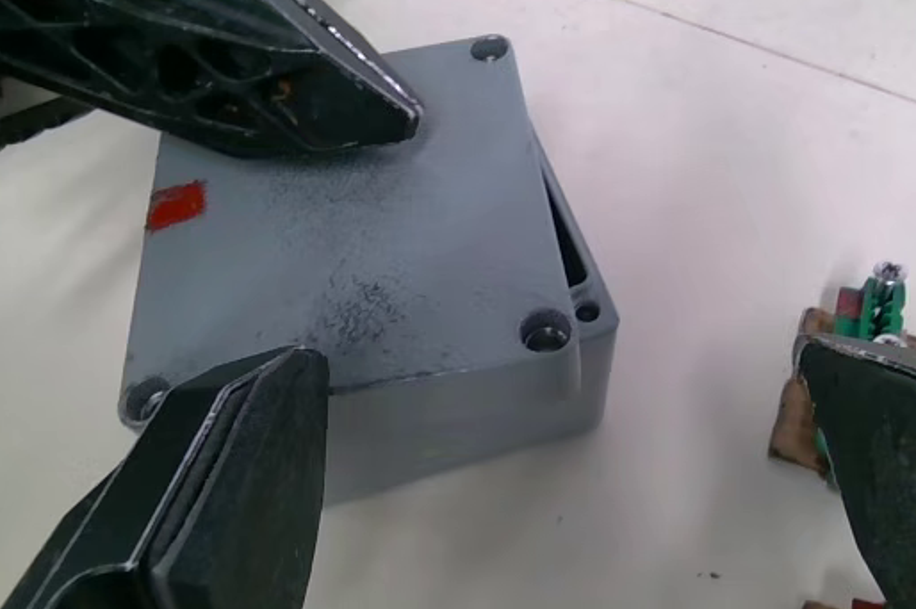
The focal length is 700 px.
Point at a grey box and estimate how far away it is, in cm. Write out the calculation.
Location: (428, 262)
Edges: (129, 345), (573, 218)
Size in the image = sqrt((573 - 129)^2 + (345 - 218)^2) = 462 px
Physical size ≈ 8.1 cm
Depth = focal length * physical size / size in the image = 700 * 8.1 / 462 = 12.3 cm
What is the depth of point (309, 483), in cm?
9.0
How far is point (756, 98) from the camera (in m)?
0.21
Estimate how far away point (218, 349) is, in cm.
10.4
